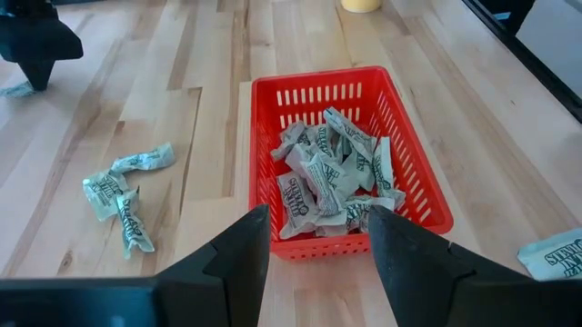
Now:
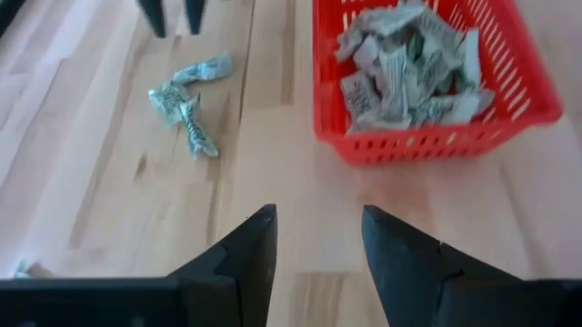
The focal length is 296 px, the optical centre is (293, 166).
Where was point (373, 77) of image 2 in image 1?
[304, 178]
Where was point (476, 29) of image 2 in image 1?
[387, 138]
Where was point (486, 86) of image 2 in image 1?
[399, 188]
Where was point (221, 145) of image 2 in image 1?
[158, 240]
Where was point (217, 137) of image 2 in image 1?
[155, 231]
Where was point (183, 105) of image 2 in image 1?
[120, 198]
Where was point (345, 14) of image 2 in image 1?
[281, 115]
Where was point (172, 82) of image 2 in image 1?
[110, 171]
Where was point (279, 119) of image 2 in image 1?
[220, 212]
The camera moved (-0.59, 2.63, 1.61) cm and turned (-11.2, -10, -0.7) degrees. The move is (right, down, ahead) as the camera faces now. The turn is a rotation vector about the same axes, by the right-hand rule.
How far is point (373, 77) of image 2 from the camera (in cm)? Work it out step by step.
Match in image 1: (304, 178)
Lens distortion: small
Without the rotation = (304, 178) rotated by (11.2, 10, 0.7) degrees = (357, 120)
Parallax in y = 120 - 77 = 43 px
Pixels from centre = 120 - 166 = -46 px
Depth = (focal length × move down - pixels from centre × move ahead) / parallax = (296 × 2.63 - (-46) × 1.61) / 43 = (778.48 - (-74.06)) / 43 = 852.54 / 43 = 19.8 cm
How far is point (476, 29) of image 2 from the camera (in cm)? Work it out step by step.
Match in image 1: (387, 138)
Lens distortion: small
Without the rotation = (387, 138) rotated by (11.2, 10, 0.7) degrees = (454, 75)
Parallax in y = 75 - 29 = 46 px
Pixels from centre = 75 - 166 = -91 px
Depth = (focal length × move down - pixels from centre × move ahead) / parallax = (296 × 2.63 - (-91) × 1.61) / 46 = (778.48 - (-146.51)) / 46 = 924.99 / 46 = 20.1 cm
